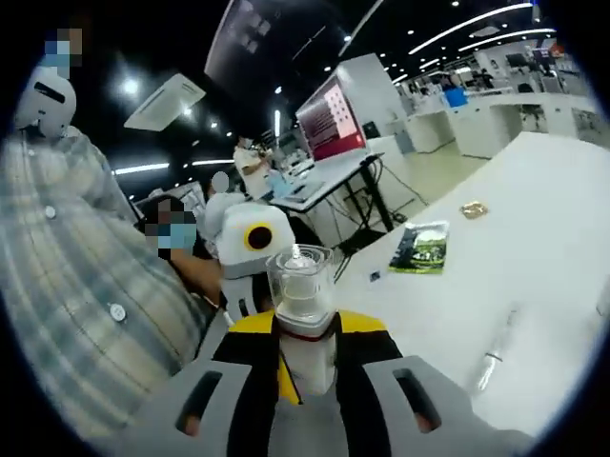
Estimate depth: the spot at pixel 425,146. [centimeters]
287.6 cm.

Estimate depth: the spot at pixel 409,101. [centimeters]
286.4 cm.

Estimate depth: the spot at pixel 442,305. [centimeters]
23.4 cm.

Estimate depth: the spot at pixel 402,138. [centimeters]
347.6 cm.

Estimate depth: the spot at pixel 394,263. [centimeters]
37.5 cm.

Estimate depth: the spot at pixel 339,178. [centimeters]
45.9 cm.

